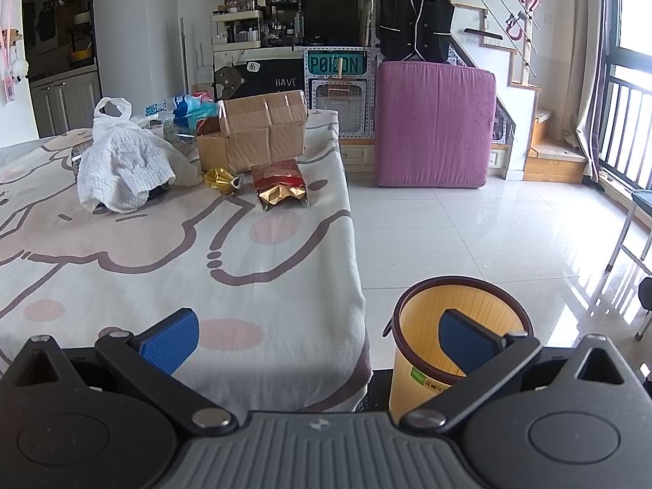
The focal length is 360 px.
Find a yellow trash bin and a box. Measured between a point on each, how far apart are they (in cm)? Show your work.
Yellow trash bin: at (423, 371), depth ~ 47.8 cm
Box: at (255, 130), depth ~ 42.1 cm
Offset across the image ~ 39.4 cm
Depth offset = 47.8 - 42.1 = 5.7 cm
Distance = sqrt(offset across the image**2 + depth offset**2) = sqrt(39.4**2 + 5.7**2) = 39.8 cm
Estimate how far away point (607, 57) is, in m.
1.93
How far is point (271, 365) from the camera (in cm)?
20.7
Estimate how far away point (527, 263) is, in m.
1.51
